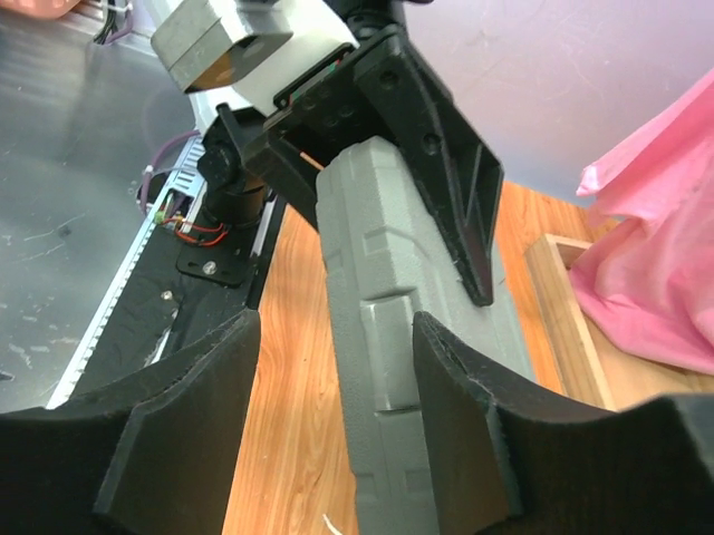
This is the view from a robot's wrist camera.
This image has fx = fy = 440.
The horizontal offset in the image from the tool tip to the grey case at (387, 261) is 20 mm to the right.
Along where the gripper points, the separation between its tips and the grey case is 29 mm.
